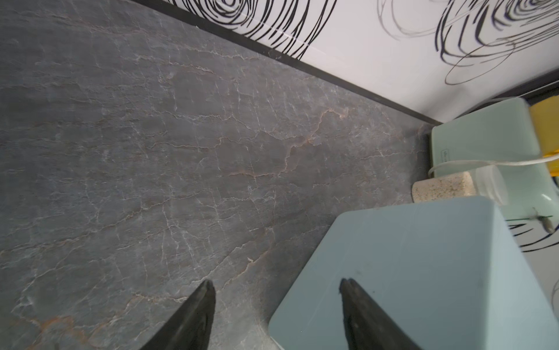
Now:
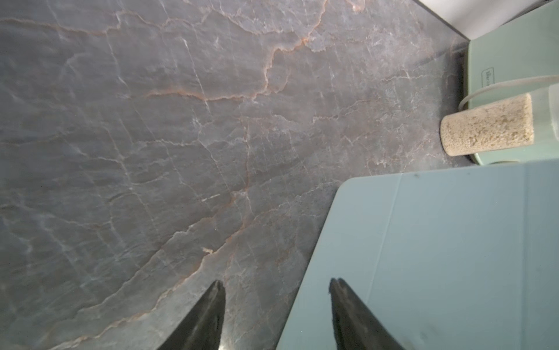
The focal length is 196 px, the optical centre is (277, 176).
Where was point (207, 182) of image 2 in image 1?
[252, 221]
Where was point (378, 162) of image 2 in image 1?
hidden
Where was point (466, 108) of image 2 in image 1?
[432, 176]
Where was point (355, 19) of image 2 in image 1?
[341, 123]
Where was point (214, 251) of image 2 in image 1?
[253, 261]
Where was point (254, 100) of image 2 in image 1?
[279, 175]
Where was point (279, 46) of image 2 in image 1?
[294, 144]
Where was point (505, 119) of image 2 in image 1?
[452, 188]
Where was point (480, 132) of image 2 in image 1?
[438, 196]
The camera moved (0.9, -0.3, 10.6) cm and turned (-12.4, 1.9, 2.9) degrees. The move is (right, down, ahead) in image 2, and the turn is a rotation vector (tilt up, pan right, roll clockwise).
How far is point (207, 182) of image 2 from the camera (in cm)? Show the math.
Match in image 1: (252, 221)
Lens distortion: small
With the camera's turn undone = (252, 221) rotated by (12.4, -1.9, -2.9) degrees = (247, 179)
Disparity in x = 247 - 207 = 40 px
Pixels from centre = 247 - 277 = -30 px
Depth = (focal length * move right - pixels from centre * move ahead) / disparity = (196 * 0.9 - (-30) * 10.6) / 40 = (176.4 - (-318)) / 40 = 494.4 / 40 = 12.4 cm
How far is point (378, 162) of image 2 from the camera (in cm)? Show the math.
Match in image 1: hidden, so can't triangulate
Depth ≈ 22.0 cm
